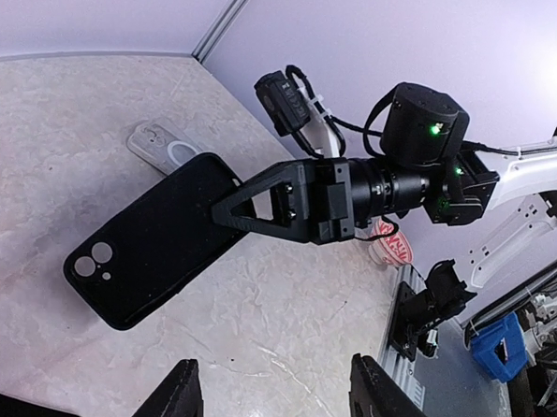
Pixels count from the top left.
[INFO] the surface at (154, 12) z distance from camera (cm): 56.4
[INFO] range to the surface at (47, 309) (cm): 22.2
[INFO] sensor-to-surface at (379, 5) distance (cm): 60.5
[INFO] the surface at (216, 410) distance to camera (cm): 26.4
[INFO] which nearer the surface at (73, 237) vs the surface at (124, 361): surface at (124, 361)
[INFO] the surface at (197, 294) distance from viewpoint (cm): 34.1
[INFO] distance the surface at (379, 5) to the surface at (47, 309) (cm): 77.4
